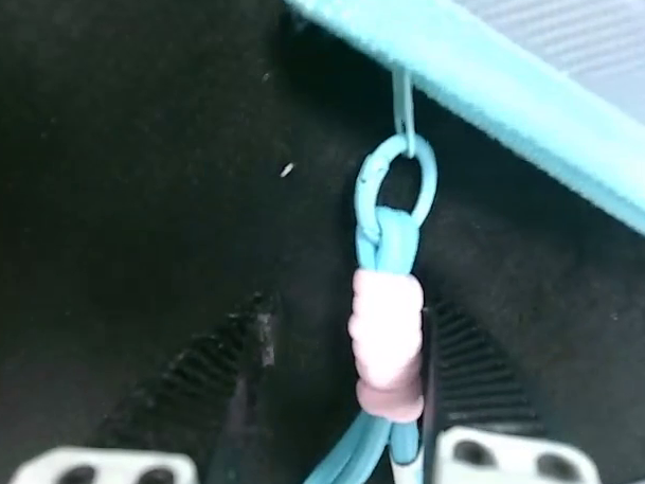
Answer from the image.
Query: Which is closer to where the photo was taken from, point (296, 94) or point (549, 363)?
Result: Point (296, 94)
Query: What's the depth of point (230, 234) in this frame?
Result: 11.9 cm
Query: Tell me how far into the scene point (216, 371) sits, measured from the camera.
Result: 9.8 cm
